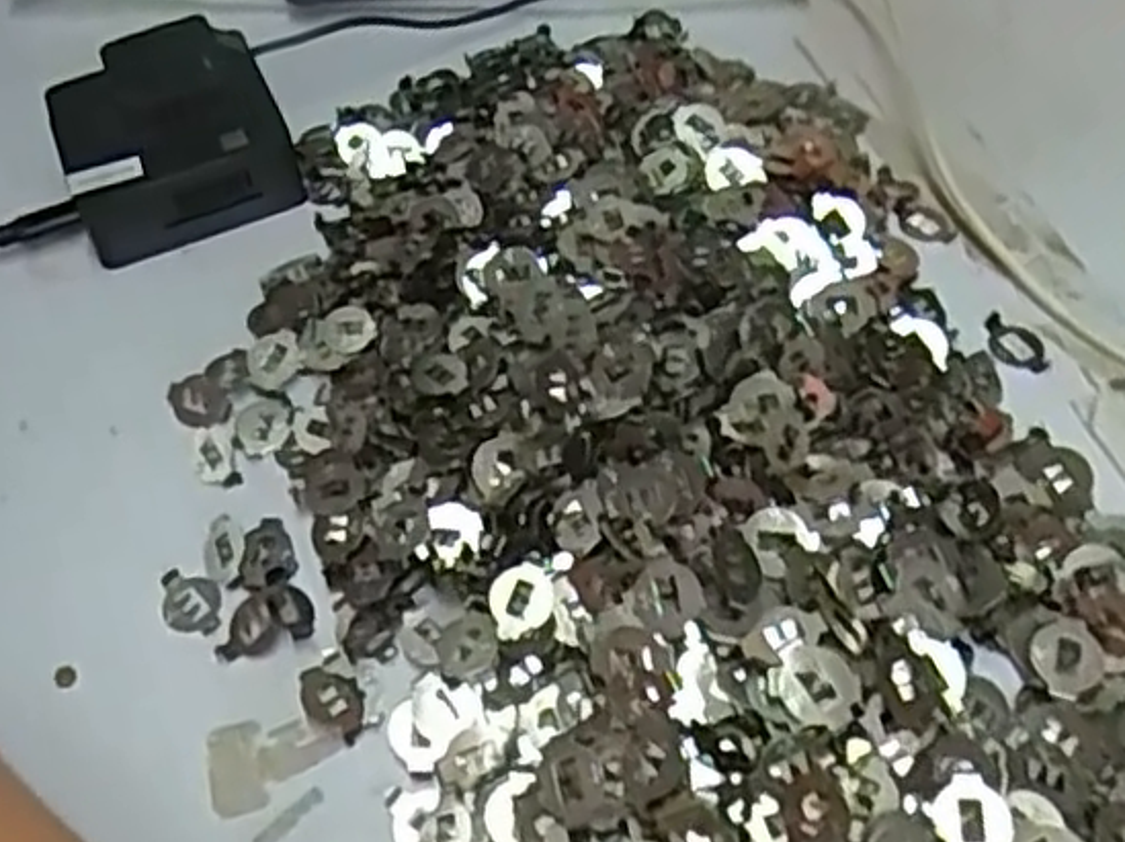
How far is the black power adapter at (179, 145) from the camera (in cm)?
43.8
